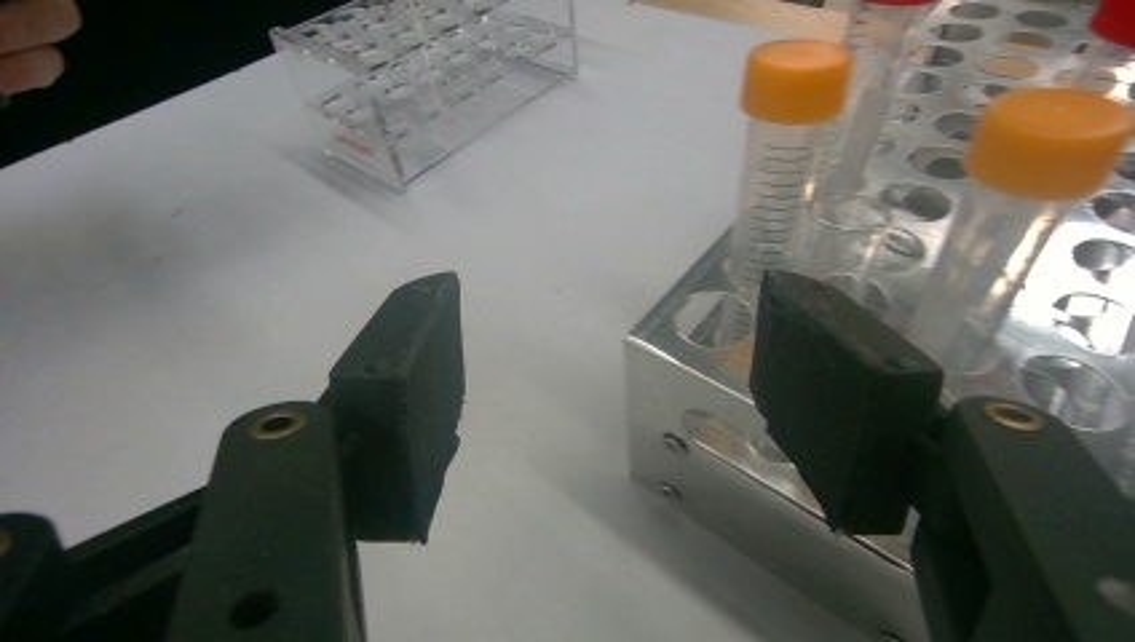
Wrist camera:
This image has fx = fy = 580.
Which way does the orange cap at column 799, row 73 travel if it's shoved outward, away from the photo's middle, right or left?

right

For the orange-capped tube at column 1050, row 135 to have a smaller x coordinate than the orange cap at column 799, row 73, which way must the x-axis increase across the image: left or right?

left

